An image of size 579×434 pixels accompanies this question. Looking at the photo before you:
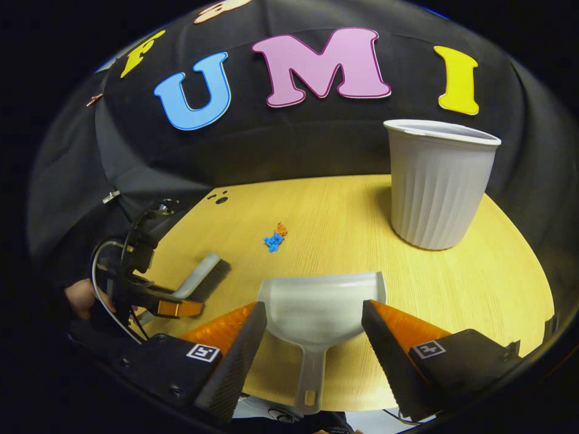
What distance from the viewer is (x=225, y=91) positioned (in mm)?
452

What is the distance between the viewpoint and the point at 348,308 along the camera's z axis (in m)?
0.26

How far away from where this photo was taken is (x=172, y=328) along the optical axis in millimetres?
283

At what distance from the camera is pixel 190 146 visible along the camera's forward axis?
2.038 feet

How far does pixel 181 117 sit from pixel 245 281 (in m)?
0.64

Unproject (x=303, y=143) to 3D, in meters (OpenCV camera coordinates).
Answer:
(0.040, -0.263, 0.570)

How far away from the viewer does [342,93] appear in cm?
41.0

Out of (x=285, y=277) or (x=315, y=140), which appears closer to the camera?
(x=285, y=277)

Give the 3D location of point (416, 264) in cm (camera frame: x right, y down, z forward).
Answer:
(23.0, 9.8, 28.7)

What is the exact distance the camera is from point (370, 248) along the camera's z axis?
0.36 m

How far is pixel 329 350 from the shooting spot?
208 mm

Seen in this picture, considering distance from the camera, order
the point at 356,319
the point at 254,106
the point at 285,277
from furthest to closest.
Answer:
the point at 254,106 > the point at 285,277 > the point at 356,319

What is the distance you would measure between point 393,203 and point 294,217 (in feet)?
0.83

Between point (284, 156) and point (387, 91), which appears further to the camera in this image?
point (284, 156)

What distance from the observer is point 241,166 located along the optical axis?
2.234ft

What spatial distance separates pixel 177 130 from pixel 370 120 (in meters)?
0.67

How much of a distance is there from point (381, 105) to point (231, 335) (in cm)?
61.4
